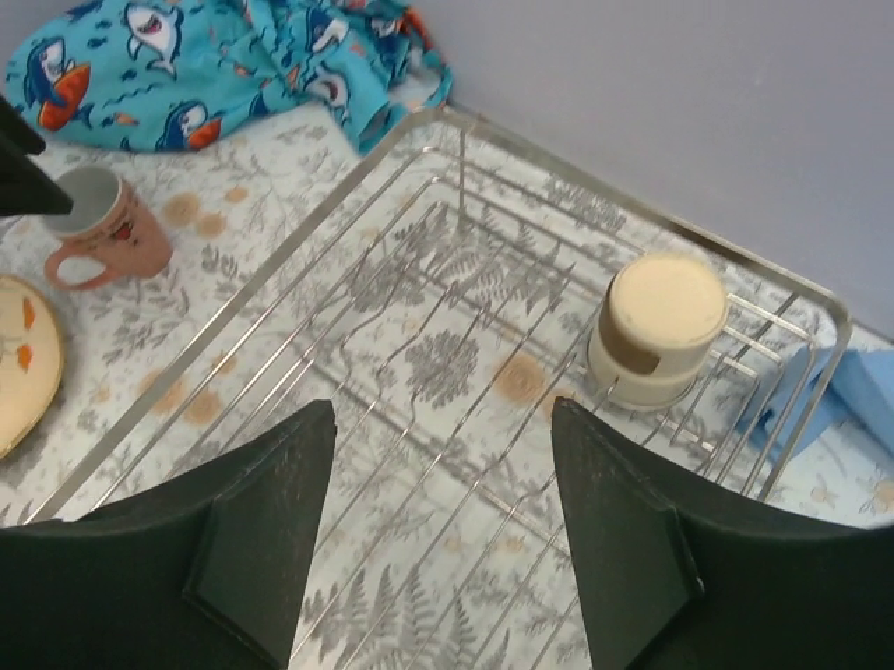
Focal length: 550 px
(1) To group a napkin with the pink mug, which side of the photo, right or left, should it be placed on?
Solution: left
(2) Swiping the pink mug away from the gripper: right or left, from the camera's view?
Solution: left
